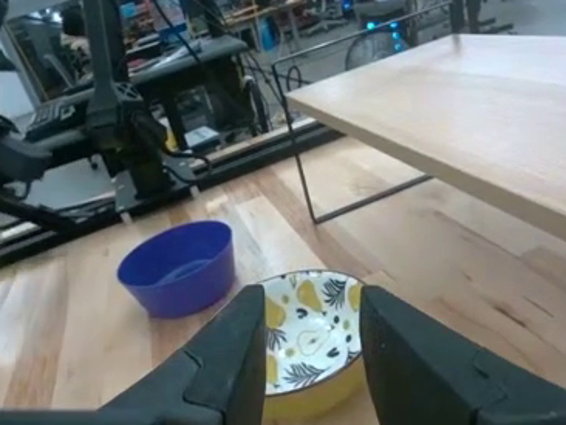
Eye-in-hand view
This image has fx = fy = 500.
object width the blue bowl @ (186, 280): 9.9 centimeters.
line length the patterned bowl @ (299, 306) to the blue bowl @ (186, 280): 12.1 centimeters.
the blue bowl @ (186, 280) distance to camera: 44.6 centimeters.
